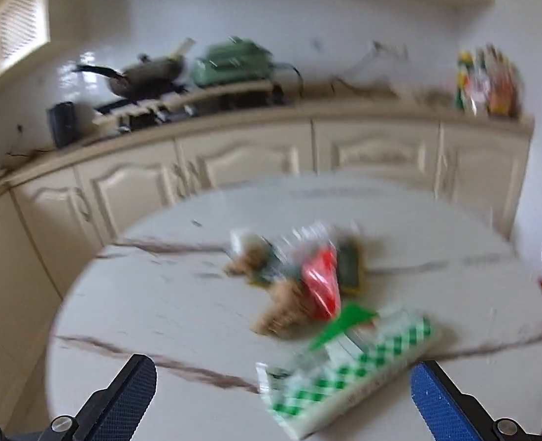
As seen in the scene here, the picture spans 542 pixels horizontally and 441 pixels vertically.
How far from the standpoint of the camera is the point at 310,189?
0.54 meters

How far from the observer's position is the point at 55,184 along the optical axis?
966 mm

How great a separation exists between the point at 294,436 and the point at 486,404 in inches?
5.95

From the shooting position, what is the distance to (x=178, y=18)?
3.953 feet

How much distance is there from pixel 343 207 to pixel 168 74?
0.90m

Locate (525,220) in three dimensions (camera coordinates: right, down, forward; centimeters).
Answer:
(99.1, -4.9, 93.7)

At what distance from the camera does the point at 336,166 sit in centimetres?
95.0

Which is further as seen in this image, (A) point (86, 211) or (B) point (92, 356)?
(A) point (86, 211)

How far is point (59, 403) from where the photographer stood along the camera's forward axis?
20.0 centimetres

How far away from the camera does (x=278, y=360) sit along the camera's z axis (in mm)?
237

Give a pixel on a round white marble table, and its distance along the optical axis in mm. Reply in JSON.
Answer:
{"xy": [192, 321], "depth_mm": 287}

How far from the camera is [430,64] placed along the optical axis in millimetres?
1270

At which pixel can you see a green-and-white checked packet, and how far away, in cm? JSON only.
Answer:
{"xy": [345, 371], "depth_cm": 19.0}

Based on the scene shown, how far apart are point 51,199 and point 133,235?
2.724ft

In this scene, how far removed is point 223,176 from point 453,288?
0.79 m

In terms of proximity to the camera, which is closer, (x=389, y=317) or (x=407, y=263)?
(x=389, y=317)

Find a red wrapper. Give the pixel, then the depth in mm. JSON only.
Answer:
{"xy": [322, 279], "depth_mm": 286}

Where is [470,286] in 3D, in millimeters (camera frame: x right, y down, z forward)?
(214, 63, 284)

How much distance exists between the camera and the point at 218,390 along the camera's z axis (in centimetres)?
21.6
